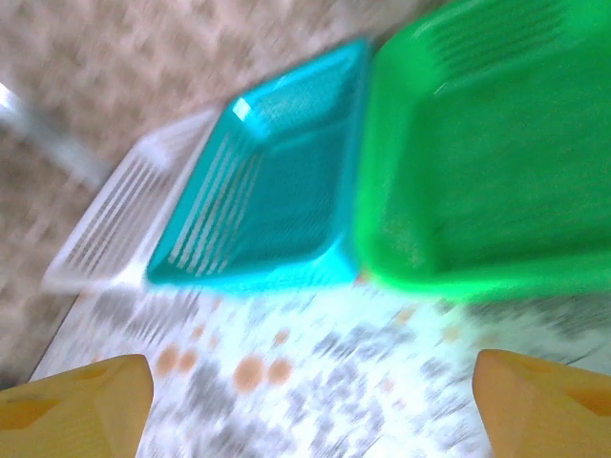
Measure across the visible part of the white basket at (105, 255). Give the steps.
True span ≈ 35.3 cm
Opposite edges: (86, 289), (209, 108)
Span in the image = √((209 − 86)² + (289 − 108)²) = 219 px
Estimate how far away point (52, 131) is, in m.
0.79
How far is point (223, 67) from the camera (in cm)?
60.3
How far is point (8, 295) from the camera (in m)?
0.71
